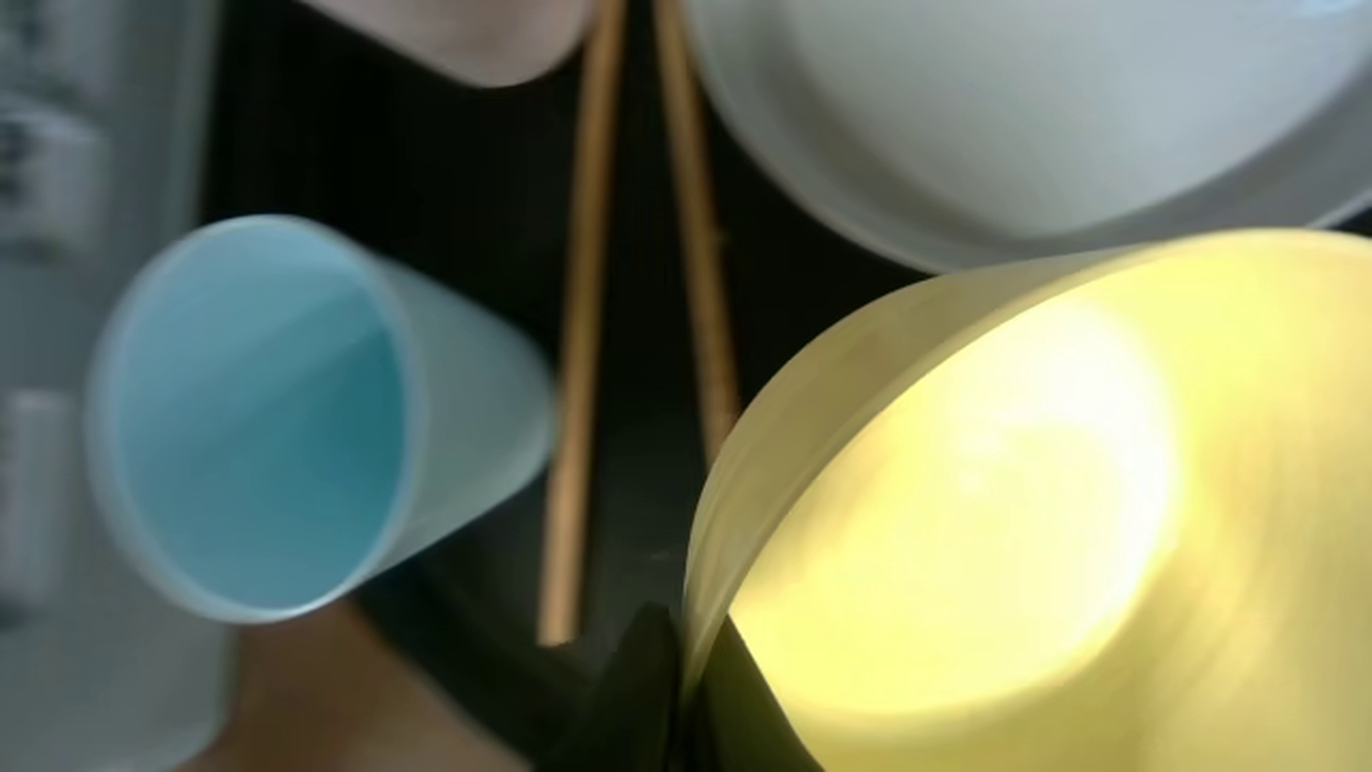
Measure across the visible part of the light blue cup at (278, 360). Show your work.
Real size ≈ 7.5 cm
Endpoints: (204, 227), (392, 562)
Apparent size = √((392 - 204)² + (562 - 227)²) = 384 px
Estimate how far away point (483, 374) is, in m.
0.154
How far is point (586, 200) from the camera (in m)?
0.203
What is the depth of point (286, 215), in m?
0.223
